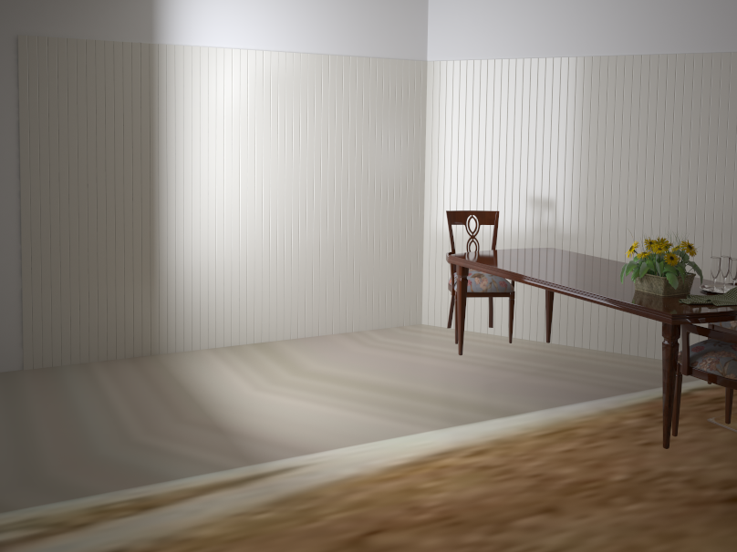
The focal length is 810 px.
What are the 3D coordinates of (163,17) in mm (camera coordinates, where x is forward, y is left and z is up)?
(4858, 1264, 1590)

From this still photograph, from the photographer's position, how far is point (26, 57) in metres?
4.55

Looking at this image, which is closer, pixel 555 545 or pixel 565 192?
pixel 555 545

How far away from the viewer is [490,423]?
13.4ft

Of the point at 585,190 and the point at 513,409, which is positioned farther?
the point at 585,190

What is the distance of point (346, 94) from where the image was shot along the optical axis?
216 inches

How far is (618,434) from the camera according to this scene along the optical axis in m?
3.97

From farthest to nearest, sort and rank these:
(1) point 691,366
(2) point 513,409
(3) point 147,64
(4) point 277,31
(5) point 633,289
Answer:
(4) point 277,31, (3) point 147,64, (2) point 513,409, (5) point 633,289, (1) point 691,366

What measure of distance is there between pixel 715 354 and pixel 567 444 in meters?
0.90

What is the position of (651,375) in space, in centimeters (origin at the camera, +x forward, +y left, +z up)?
(489, -170, -59)

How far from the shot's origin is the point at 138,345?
5140 mm

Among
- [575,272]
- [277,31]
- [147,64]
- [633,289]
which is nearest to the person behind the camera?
[633,289]

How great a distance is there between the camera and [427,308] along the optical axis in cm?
605

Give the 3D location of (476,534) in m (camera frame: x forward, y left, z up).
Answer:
(3.00, -0.39, -0.92)

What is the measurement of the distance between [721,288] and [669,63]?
1.95 meters

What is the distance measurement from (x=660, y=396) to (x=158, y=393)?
9.02 ft

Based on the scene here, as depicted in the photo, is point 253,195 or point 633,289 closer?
point 633,289

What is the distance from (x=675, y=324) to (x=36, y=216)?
356cm

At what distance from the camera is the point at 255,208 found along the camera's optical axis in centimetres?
534

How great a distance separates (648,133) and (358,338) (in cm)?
236

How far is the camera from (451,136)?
573 cm

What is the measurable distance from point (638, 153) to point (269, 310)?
2.64 meters

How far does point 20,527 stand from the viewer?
302 centimetres
